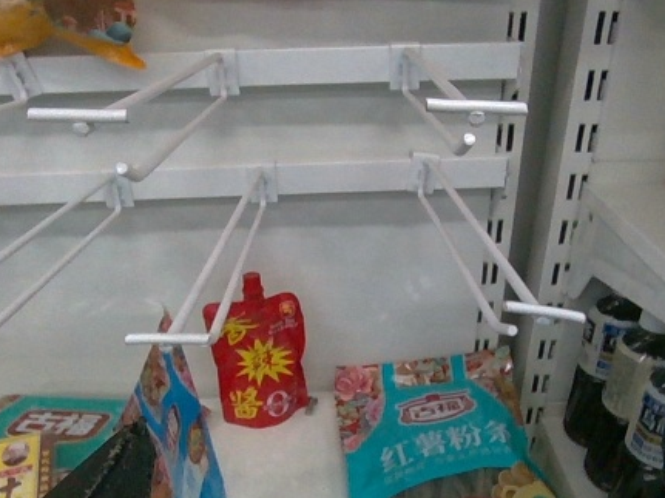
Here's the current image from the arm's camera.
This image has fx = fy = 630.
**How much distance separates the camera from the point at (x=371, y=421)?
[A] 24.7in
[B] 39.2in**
[A]

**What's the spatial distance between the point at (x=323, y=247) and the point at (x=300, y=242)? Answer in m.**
0.024m.

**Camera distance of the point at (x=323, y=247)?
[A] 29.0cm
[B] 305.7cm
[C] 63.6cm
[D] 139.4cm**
[C]

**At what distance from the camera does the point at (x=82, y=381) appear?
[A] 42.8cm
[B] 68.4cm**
[B]

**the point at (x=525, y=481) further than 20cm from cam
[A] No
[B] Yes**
[B]

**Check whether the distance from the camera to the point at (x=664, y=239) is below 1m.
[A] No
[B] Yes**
[B]

